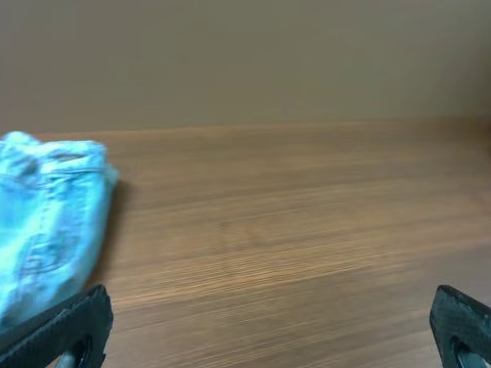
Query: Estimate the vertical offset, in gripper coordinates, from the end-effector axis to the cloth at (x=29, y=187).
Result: 7.8cm down
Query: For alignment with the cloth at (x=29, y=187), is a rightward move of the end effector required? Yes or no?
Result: no
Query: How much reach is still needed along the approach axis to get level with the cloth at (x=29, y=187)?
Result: 23.0cm
